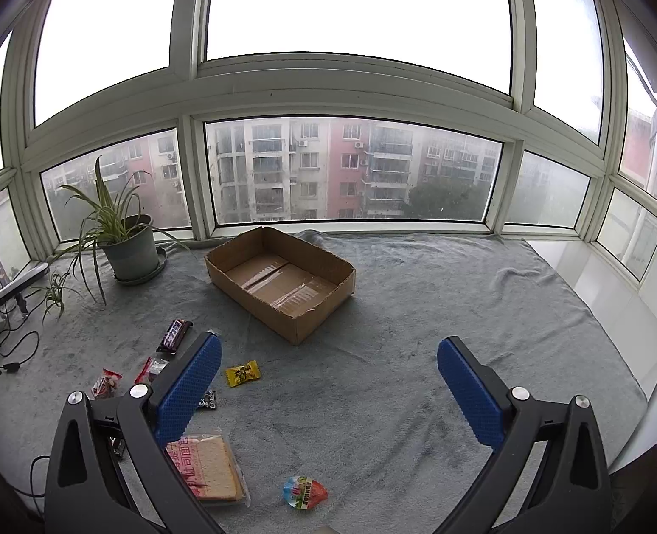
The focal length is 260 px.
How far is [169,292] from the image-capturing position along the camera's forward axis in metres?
0.472

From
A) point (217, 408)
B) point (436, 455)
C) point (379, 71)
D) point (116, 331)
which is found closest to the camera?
point (436, 455)

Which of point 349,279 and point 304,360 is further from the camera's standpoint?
point 349,279

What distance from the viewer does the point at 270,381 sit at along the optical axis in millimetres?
336

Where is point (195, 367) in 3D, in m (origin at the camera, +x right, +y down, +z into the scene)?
(-0.050, 0.038, 0.084)

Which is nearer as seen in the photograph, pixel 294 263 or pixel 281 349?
pixel 281 349

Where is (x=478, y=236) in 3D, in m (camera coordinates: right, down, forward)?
(0.477, -0.096, 0.731)

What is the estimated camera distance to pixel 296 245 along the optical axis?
543 mm

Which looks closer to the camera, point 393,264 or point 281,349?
point 281,349

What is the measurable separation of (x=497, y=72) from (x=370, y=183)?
0.545 m

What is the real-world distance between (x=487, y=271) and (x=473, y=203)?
0.263 metres

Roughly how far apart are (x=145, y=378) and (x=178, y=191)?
49.1cm

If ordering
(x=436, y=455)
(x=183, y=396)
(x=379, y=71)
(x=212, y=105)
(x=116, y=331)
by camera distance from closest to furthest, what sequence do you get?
1. (x=183, y=396)
2. (x=436, y=455)
3. (x=116, y=331)
4. (x=212, y=105)
5. (x=379, y=71)

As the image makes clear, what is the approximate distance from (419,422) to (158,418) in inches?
12.81

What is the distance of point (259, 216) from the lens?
669 mm

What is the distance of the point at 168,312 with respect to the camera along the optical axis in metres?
0.426

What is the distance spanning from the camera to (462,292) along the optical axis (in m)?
0.508

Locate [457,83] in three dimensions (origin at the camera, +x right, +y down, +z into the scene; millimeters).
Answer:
(334, -470, 491)

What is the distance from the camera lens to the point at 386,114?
52.0cm

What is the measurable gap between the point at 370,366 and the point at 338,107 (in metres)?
0.516

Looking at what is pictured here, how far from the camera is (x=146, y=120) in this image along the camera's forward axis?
0.414 metres

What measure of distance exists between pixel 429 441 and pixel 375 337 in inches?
7.60

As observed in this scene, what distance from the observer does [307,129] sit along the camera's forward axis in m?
0.555
